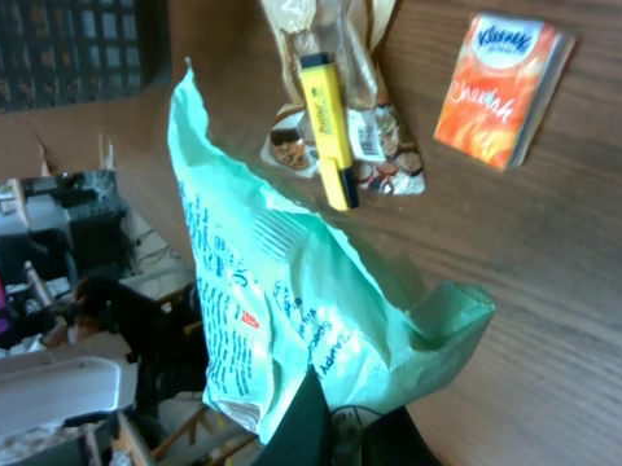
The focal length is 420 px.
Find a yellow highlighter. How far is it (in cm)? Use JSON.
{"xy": [319, 73], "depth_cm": 29.2}
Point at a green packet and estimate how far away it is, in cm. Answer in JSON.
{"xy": [312, 304], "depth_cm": 8.2}
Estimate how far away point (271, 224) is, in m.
0.093
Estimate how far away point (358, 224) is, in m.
0.370
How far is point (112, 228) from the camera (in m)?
3.519
